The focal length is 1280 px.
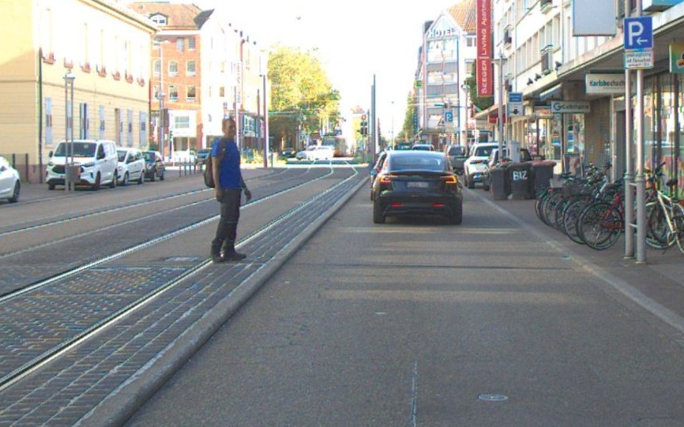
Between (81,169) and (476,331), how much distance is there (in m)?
42.1

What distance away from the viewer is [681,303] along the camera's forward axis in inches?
502

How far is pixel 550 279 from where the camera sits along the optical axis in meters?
15.5

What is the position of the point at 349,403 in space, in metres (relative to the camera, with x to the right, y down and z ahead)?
(0.05, 1.12, 7.97)

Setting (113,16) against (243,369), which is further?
(113,16)

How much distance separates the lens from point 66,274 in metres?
15.9

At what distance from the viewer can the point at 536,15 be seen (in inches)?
2440

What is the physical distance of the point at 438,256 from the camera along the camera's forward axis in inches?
743

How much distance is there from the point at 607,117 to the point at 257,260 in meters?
25.0

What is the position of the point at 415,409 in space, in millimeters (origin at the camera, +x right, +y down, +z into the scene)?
(443, 1128, 7771)

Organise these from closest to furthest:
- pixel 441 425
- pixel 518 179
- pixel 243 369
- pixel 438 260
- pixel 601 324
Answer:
1. pixel 441 425
2. pixel 243 369
3. pixel 601 324
4. pixel 438 260
5. pixel 518 179

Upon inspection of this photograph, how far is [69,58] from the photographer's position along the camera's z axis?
210 ft

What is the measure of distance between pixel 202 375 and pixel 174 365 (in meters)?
0.21

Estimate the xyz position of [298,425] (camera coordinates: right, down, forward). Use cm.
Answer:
(-25, 114, 733)

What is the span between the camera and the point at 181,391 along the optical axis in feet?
27.2

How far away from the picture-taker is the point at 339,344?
10252 mm

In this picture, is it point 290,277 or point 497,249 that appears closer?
point 290,277

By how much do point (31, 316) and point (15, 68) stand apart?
48.6 meters

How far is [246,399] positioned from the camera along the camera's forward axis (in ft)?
26.9

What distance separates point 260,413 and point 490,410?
140 cm

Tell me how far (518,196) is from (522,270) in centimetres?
2107

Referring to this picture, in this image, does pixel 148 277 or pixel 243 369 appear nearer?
pixel 243 369

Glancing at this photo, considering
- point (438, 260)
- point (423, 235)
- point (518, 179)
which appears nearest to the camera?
point (438, 260)
